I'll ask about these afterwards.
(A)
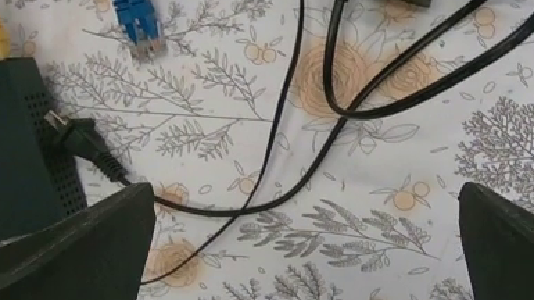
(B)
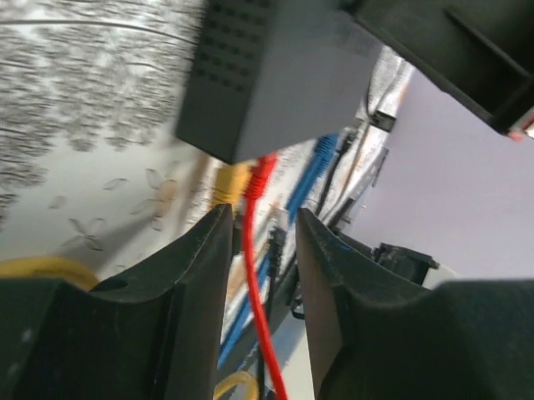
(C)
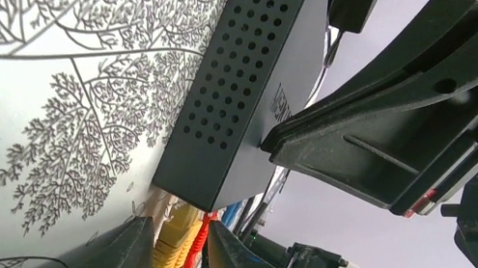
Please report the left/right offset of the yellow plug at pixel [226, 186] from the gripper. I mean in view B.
1.4 centimetres left

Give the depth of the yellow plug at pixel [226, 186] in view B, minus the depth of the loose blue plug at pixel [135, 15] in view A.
-15.7 centimetres

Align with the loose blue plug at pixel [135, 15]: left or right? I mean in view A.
Left

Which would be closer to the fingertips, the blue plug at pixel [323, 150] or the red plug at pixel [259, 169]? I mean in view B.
The red plug

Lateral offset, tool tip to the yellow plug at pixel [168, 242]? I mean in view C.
0.4 centimetres left

